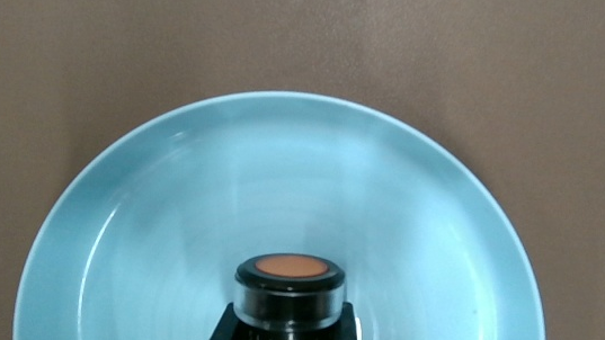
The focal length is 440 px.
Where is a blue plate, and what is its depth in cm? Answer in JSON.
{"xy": [228, 179], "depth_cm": 15.8}
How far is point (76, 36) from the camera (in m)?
0.160
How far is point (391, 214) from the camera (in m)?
0.157
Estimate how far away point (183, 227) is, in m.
0.161
